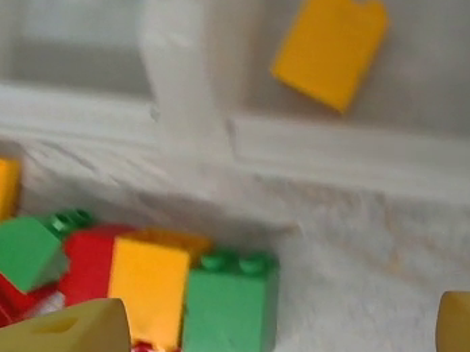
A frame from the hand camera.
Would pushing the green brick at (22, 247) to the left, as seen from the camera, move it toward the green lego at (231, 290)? no
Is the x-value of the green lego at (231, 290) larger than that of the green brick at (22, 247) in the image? yes
